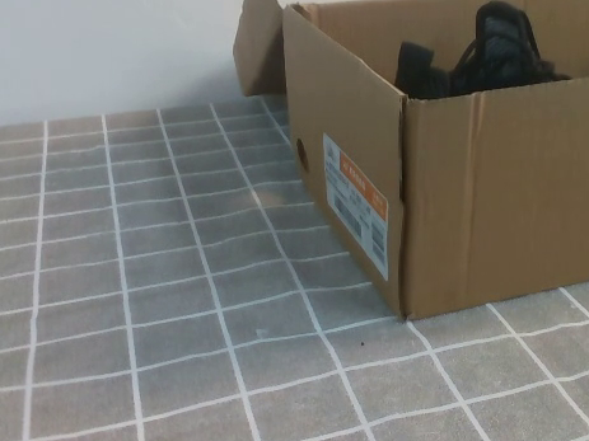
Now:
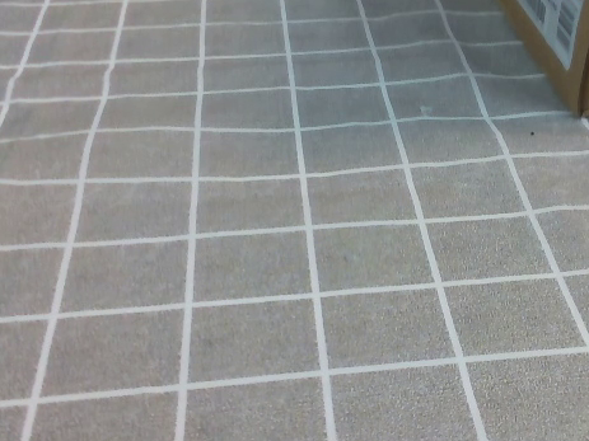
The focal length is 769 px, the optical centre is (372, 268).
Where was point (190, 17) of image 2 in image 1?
[23, 265]
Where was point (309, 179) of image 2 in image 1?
[146, 424]
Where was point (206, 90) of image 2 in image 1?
[39, 342]
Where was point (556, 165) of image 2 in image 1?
[386, 373]
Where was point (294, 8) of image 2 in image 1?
[130, 243]
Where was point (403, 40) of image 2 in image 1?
[238, 263]
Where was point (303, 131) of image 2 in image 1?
[140, 372]
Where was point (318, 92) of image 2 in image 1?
[155, 327]
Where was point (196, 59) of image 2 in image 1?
[29, 309]
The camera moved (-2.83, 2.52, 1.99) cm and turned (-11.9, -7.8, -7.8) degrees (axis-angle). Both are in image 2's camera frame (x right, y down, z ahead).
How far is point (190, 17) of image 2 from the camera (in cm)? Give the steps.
Match in image 1: (23, 265)
Lens distortion: small
With the camera's turn undone = (23, 265) rotated by (11.9, 7.8, 7.8) degrees = (149, 67)
Shift in y = 67 - 17 = 50 px
Pixels from centre = 67 - 268 = -201 px
Depth = (focal length * move down - pixels from centre * move ahead) / shift = (769 * 2.52 - (-201) * 1.99) / 50 = (1937.88 - (-399.99)) / 50 = 2337.87 / 50 = 46.8 cm
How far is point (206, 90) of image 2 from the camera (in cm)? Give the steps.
Match in image 1: (39, 342)
Lens distortion: small
With the camera's turn undone = (39, 342) rotated by (11.9, 7.8, 7.8) degrees = (159, 145)
Shift in y = 145 - 90 = 55 px
Pixels from centre = 145 - 268 = -123 px
Depth = (focal length * move down - pixels from centre * move ahead) / shift = (769 * 2.52 - (-123) * 1.99) / 55 = (1937.88 - (-244.77)) / 55 = 2182.65 / 55 = 39.7 cm
